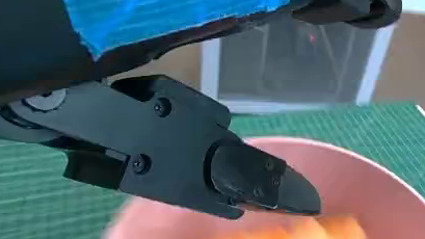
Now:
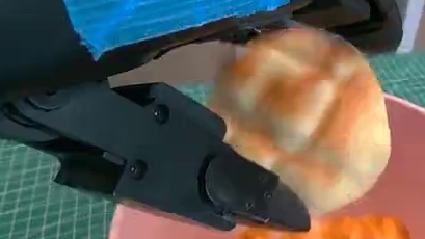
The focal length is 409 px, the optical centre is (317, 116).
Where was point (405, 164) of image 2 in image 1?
[366, 217]
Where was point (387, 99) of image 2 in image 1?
[353, 156]
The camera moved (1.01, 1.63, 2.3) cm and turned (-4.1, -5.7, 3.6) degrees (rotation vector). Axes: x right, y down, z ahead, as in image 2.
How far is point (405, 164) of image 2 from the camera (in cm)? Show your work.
In image 1: (366, 217)
Lens distortion: small
Without the rotation = (366, 217) rotated by (4.1, 5.7, -3.6) degrees = (412, 183)
Shift in y = 183 − 164 = 19 px
Pixels from centre = 183 − 116 = 67 px
Depth = (focal length × move down − pixels from centre × move ahead) ÷ shift = (409 × 1.63 − 67 × 2.3) ÷ 19 = (666.67 − 154.1) ÷ 19 = 512.57 ÷ 19 = 27.0 cm
